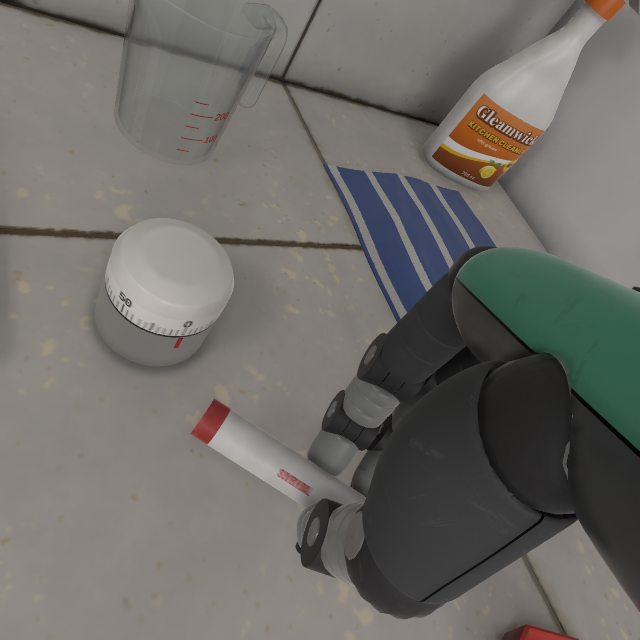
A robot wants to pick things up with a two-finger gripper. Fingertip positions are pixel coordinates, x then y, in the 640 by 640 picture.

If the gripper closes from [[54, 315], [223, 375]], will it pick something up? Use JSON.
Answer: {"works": false, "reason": "slips"}

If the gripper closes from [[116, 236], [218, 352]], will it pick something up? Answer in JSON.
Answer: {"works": true}

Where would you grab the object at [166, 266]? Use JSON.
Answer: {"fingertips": [[86, 261], [236, 324]]}

